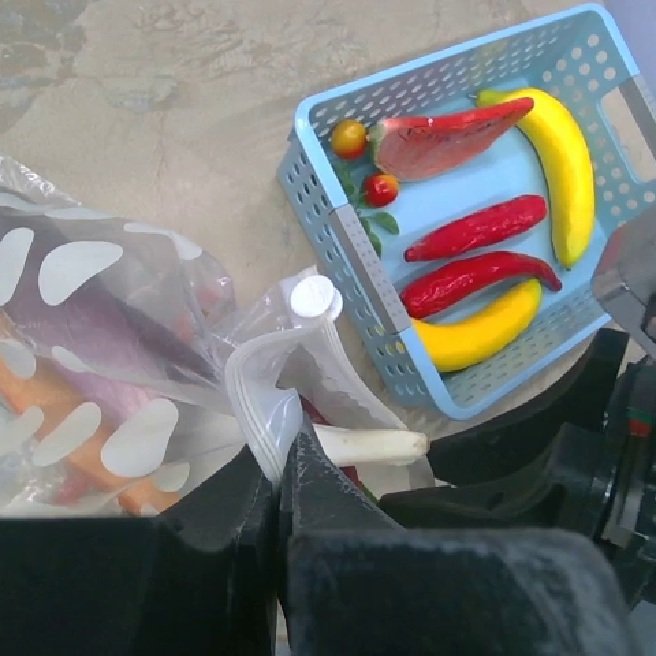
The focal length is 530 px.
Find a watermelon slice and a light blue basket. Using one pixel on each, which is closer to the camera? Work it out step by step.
Watermelon slice: pixel (413, 149), depth ≈ 37.0 cm
Light blue basket: pixel (571, 53), depth ≈ 43.3 cm
Depths: 37.0 < 43.3
Answer: watermelon slice
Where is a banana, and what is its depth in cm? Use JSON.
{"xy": [552, 130], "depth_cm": 43.9}
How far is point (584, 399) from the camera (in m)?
0.200
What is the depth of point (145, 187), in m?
0.349
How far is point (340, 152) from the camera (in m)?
0.355
